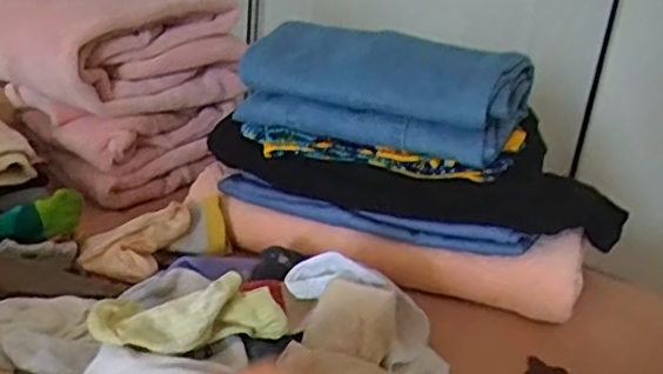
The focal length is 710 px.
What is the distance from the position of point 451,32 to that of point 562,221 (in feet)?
2.88

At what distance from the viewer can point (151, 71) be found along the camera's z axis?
0.68 metres

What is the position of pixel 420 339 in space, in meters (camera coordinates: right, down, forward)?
(0.062, 0.107, 0.499)

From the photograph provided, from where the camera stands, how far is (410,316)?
0.50m

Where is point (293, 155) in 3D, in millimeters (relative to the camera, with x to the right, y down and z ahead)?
(-33, -27, 616)

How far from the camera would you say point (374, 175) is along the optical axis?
59.5 cm

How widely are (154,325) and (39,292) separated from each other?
0.11m

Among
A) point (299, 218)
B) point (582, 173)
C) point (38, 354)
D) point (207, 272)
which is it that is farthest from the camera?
point (582, 173)

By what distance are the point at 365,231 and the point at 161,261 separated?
173mm

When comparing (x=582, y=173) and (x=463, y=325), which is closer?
(x=463, y=325)

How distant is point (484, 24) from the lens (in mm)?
1351

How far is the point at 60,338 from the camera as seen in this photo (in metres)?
0.46

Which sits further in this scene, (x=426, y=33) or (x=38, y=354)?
(x=426, y=33)

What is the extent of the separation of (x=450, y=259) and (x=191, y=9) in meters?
0.37

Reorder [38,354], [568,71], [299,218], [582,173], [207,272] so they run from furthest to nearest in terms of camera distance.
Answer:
[582,173], [568,71], [299,218], [207,272], [38,354]

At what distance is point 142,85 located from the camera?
26.83 inches

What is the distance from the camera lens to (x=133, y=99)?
2.219ft

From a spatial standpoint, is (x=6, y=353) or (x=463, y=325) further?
(x=463, y=325)

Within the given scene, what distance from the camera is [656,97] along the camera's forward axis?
115.9 cm

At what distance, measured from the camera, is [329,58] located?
0.59m

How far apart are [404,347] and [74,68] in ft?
1.23

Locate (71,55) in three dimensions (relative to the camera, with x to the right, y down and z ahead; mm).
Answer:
(-228, -115, 620)

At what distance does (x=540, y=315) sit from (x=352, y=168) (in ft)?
0.63
